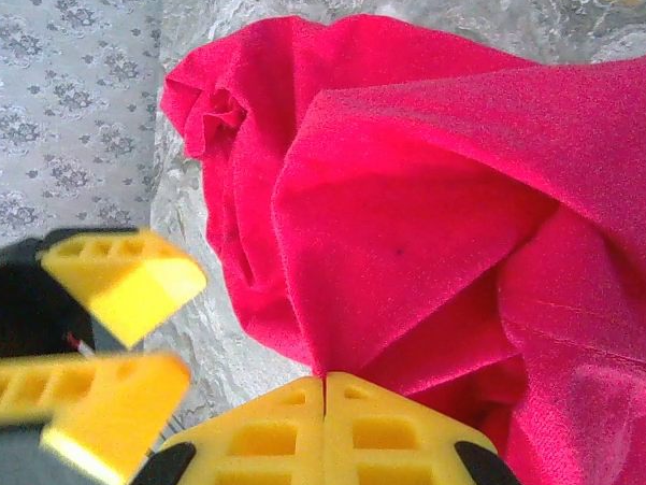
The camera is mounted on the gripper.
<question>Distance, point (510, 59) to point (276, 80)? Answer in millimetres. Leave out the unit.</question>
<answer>161</answer>
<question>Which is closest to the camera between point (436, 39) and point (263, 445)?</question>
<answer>point (263, 445)</answer>
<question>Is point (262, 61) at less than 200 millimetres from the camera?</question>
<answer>No</answer>
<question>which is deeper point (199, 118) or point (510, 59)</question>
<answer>point (199, 118)</answer>
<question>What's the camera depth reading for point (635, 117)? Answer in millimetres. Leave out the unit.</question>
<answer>138</answer>
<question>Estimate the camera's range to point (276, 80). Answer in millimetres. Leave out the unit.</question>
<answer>305</answer>
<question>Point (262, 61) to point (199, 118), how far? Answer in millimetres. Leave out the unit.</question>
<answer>76</answer>
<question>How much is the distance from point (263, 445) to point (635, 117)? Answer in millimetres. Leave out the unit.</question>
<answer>152</answer>
